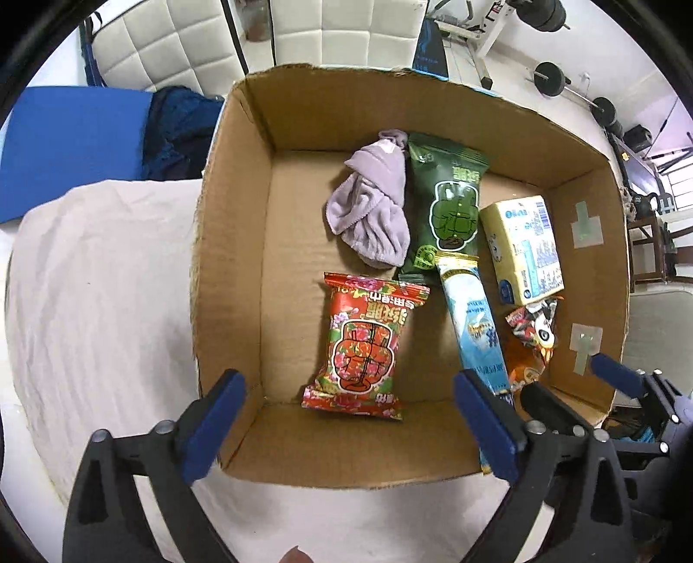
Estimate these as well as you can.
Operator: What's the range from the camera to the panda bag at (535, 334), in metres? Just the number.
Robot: 0.176
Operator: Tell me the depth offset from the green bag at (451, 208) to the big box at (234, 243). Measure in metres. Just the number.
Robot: -0.027
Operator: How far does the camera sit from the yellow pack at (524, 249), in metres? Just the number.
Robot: 0.184
